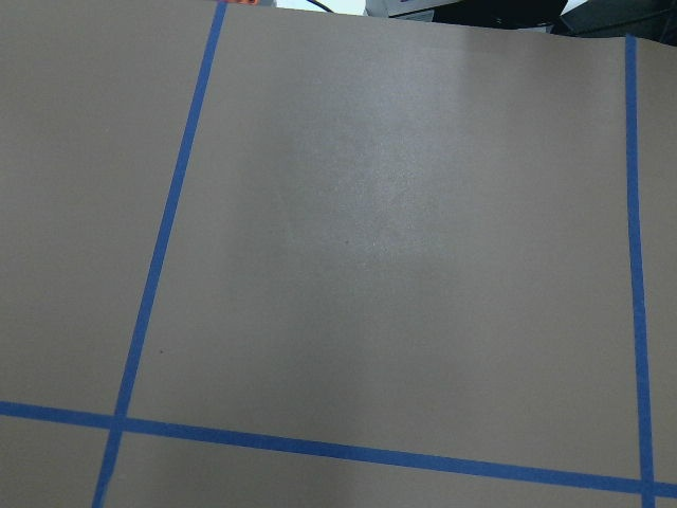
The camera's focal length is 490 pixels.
**Quick one: depth of pixel (170, 181)? In centimeters, please.**
I'd estimate 43.0 centimetres.

**What's the distance to pixel (269, 191) from the camera position? In centimeters, please.**
42.7 centimetres.

**Along the viewing direction, how far away is pixel (396, 116)? In centimeters, please.**
Depth: 44.9 centimetres.

**Please tell me the depth of pixel (544, 146) as seen from the camera. In centimeters, please.**
44.0 centimetres from the camera.

**Guess how far pixel (318, 309) is from the lens. In centimeters, please.**
39.7 centimetres from the camera.

**is pixel (675, 322) further away than 22 centimetres from cam
(yes/no)**
Yes

**So is pixel (629, 260) further from the camera than 80 centimetres, would you say? (yes/no)**
No

